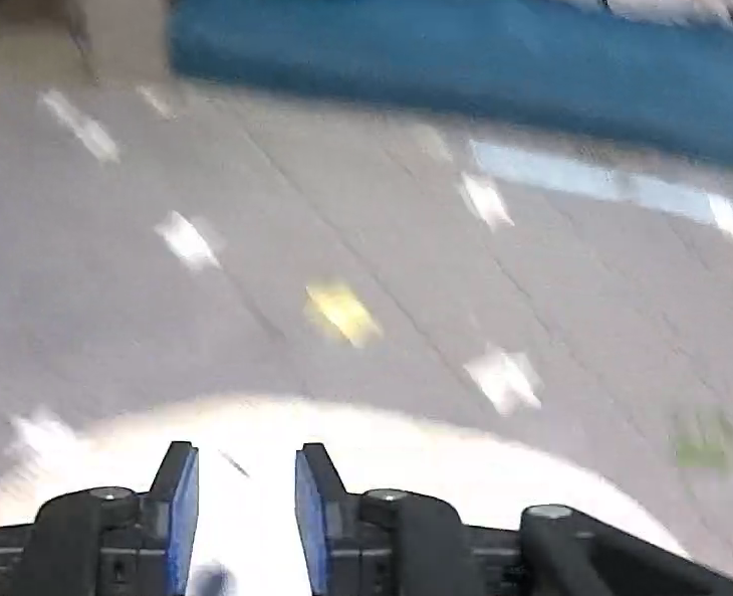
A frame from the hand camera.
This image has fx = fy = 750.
How far back from the lens is pixel column 270, row 530, in m? Roughly is fine. Just the number.
0.25
What's the distance between pixel column 517, row 364 and pixel column 410, row 7, in m? Roughly is fine. Just the number.
1.12
Is it more than 0.5 m from the camera to pixel column 230, row 246? Reply YES or NO.
NO
Does pixel column 509, row 319 lie beyond 0.7 m of the camera? Reply YES or NO.
NO
Taking depth into account, what's the distance between pixel column 509, row 319 and pixel column 230, row 246, in m? Roughly is fine. Just the number.
0.14
